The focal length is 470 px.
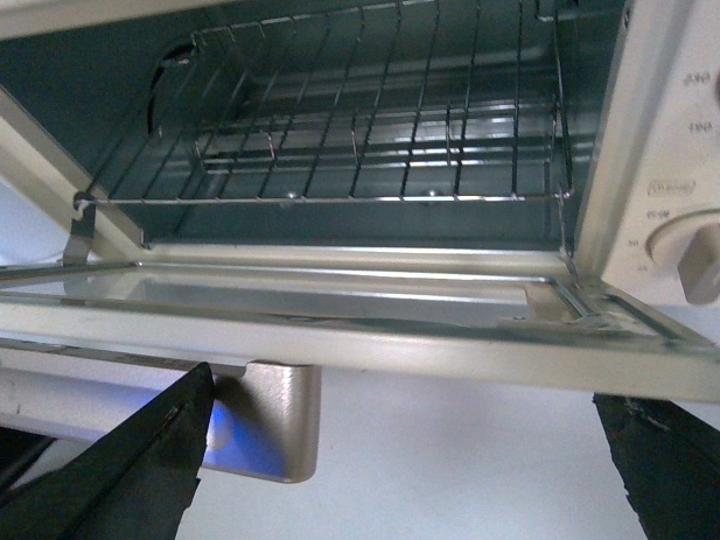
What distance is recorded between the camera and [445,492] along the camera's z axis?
0.220 m

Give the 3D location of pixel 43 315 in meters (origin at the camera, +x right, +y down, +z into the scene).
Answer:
(-0.075, 0.011, 0.109)

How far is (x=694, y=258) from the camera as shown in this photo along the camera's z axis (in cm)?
17.0

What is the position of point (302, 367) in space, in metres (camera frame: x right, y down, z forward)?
(-0.011, 0.020, 0.093)

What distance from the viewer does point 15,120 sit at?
0.227 metres

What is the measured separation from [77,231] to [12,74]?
8.9cm

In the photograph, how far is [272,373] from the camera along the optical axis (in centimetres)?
9.4

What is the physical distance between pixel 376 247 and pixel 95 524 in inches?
7.57

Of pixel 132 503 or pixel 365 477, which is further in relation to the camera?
pixel 365 477

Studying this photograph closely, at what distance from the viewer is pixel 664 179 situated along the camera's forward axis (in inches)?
6.09

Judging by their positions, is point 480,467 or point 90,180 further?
point 90,180

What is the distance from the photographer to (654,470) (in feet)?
0.266

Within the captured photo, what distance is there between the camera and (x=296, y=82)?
15.28 inches

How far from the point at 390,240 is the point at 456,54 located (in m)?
0.178

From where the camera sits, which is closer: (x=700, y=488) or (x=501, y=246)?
(x=700, y=488)

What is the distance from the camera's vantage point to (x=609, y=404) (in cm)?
9.3

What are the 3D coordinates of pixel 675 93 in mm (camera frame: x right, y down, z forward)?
(89, -50, 130)

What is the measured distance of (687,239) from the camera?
0.172m

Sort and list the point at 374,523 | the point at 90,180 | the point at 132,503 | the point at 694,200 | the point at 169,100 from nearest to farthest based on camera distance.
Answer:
1. the point at 132,503
2. the point at 694,200
3. the point at 374,523
4. the point at 90,180
5. the point at 169,100

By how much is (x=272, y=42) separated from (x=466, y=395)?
30.9 centimetres

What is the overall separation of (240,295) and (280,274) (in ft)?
0.087

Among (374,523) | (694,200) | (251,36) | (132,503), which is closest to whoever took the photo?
(132,503)

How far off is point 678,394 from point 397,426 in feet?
0.595
